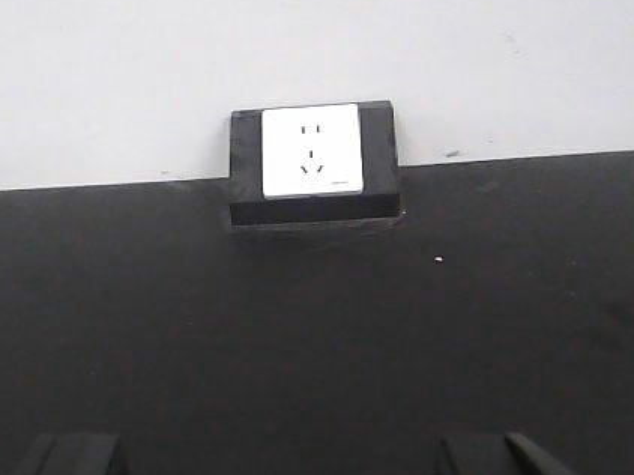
[request] How much is the width of the wall socket seen at (311, 142)?
[reply] Approximately 8.7 centimeters.
